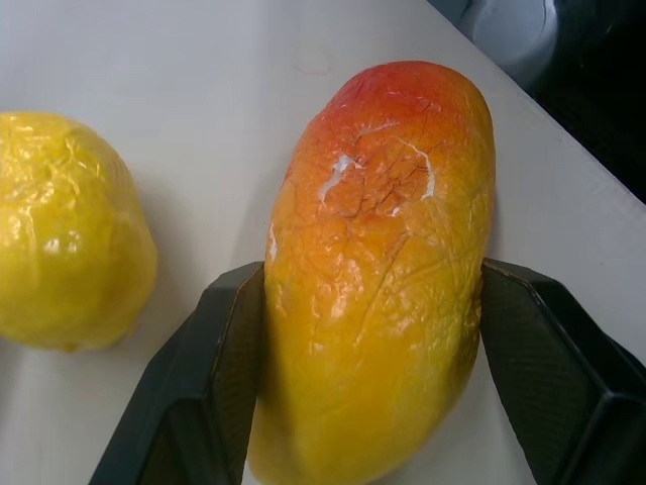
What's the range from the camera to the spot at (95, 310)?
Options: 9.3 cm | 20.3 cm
9.3 cm
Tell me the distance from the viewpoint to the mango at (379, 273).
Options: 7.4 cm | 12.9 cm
7.4 cm
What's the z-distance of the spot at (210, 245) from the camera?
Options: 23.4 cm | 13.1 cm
13.1 cm
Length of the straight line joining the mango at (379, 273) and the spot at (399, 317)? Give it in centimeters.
0.9 cm
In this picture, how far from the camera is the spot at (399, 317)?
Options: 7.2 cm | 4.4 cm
7.2 cm
